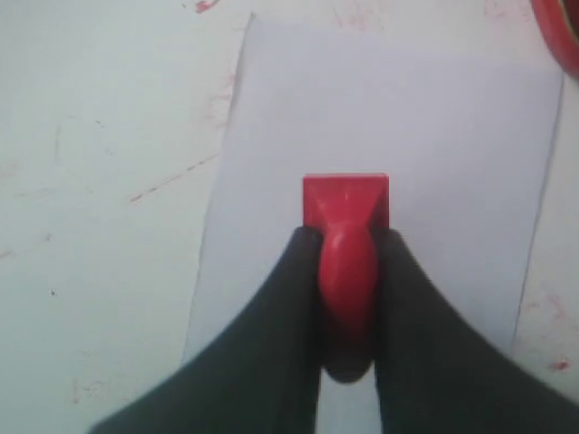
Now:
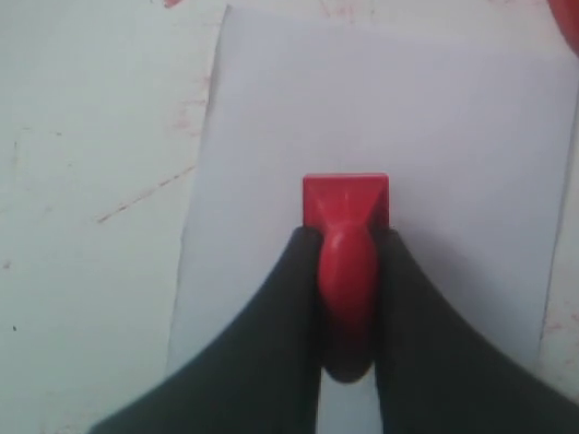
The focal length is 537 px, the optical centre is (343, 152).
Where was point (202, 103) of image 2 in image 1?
[227, 98]
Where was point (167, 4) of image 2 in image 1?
[198, 10]
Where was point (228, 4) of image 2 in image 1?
[253, 12]
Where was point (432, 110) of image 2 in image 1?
[430, 111]
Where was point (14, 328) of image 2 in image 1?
[52, 292]
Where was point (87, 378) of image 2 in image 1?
[118, 339]
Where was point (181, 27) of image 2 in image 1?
[210, 31]
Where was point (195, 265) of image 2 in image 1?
[216, 241]
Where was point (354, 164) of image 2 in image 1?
[360, 157]
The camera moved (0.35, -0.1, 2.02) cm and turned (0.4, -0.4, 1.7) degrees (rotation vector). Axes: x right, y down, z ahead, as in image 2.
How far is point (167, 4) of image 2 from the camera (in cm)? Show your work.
In image 1: (198, 10)
Lens distortion: small
With the camera's turn undone = (198, 10) rotated by (-0.4, 0.4, -1.7) degrees = (198, 19)
Shift in x = 198 - 167 = 31 px
Pixels from centre = 198 - 343 = -145 px
Depth = (focal length * move right - pixels from centre * move ahead) / shift = (537 * 0.35 - (-145) * 2.02) / 31 = (187.95 - (-292.9)) / 31 = 480.85 / 31 = 15.5 cm
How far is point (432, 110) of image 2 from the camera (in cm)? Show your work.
In image 1: (430, 111)
Lens distortion: small
With the camera's turn undone = (430, 111) rotated by (-0.4, 0.4, -1.7) degrees = (433, 112)
Shift in y = 112 - 110 = 2 px, too small to triangulate
Depth by eye ~ 15.8 cm
